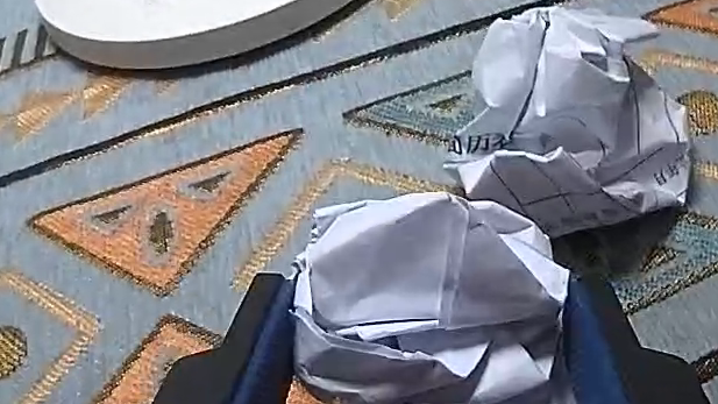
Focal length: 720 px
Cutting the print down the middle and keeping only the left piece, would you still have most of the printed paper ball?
no
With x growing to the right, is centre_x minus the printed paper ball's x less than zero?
yes
